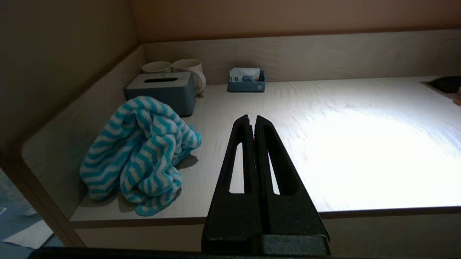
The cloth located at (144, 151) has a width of 14 centimetres.
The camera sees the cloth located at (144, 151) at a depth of 37 centimetres.
